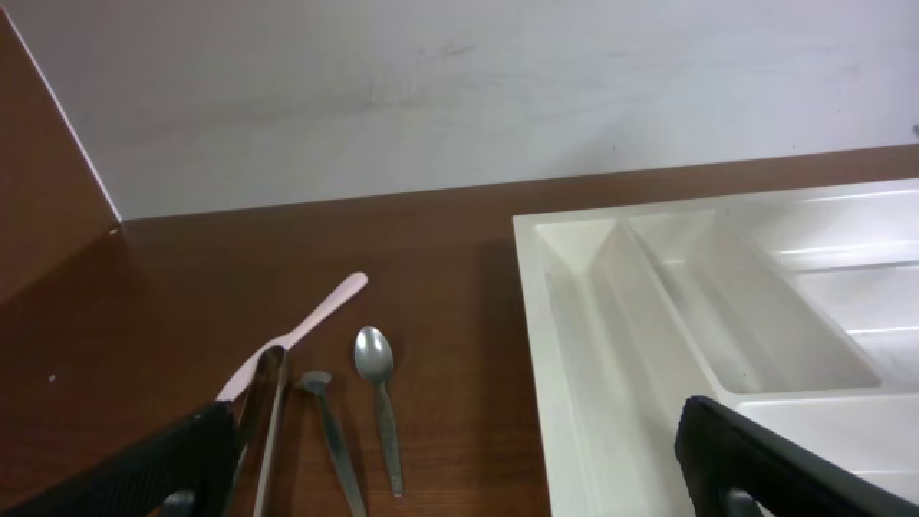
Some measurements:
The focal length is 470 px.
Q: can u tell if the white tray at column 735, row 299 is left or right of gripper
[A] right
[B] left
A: [A] right
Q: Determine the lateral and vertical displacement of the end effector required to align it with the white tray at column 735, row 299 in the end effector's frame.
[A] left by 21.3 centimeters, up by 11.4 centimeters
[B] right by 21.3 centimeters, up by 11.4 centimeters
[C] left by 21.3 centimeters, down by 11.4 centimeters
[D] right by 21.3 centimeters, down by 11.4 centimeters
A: [D] right by 21.3 centimeters, down by 11.4 centimeters
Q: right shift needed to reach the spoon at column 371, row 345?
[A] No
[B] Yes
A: [A] No
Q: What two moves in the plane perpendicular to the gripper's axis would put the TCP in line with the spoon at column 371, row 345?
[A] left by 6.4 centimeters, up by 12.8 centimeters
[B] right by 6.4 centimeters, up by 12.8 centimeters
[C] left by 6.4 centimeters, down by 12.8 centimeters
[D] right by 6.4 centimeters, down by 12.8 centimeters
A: [C] left by 6.4 centimeters, down by 12.8 centimeters
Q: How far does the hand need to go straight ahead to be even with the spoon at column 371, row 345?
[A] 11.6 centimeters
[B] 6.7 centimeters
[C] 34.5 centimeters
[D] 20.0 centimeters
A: [D] 20.0 centimeters
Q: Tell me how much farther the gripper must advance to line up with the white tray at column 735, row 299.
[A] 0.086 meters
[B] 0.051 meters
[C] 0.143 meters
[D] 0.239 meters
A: [D] 0.239 meters
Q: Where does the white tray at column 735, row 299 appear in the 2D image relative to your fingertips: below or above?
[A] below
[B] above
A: [B] above
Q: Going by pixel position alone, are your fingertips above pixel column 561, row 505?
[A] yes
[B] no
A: [A] yes
